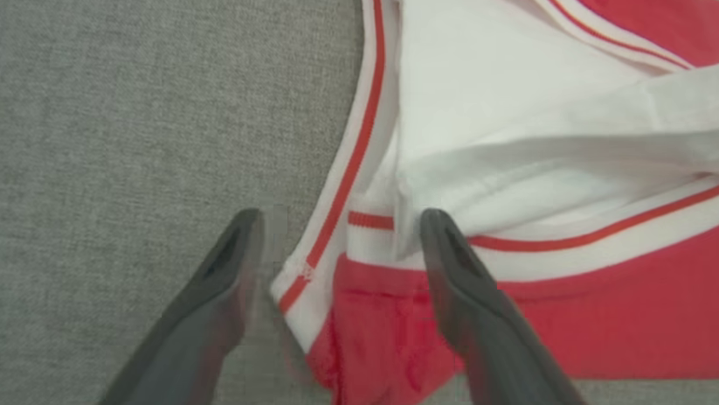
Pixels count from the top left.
Between the surface at (379,352) and the surface at (676,365), what's the distance? Report lengths in cm. Just the number.
11.3
What is the distance between the camera and the surface at (37,303)? Report lengths in cm. Just the number.
10.6
From the viewpoint of this shot, is the surface at (379,352) under 5 cm away? Return a boolean.
False
